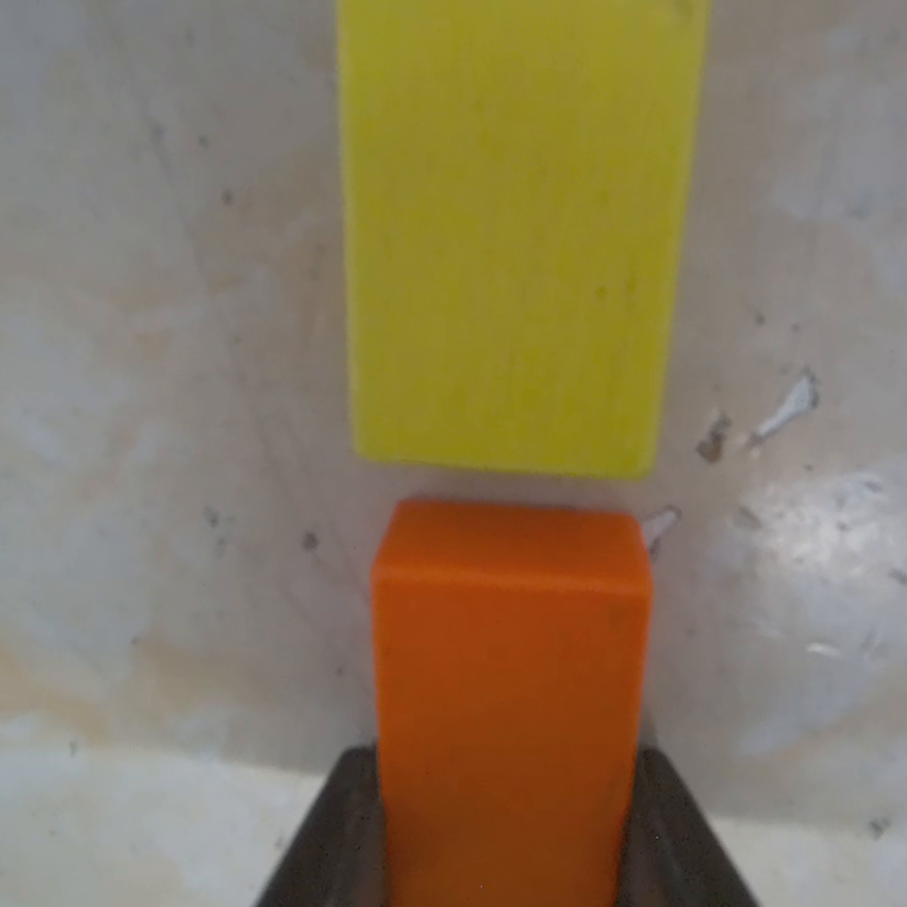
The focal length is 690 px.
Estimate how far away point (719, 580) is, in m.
0.080
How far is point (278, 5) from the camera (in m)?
0.063
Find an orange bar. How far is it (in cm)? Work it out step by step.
Position in the image: (509, 590)
Edge pixels: (379, 729), (637, 729)
Span in pixels = 637 - 379 = 258 px
Actual span: about 2.7 cm
Depth = focal length * actual span / span in pixels = 690 * 2.7 / 258 = 7.2 cm
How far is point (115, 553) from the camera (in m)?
0.086
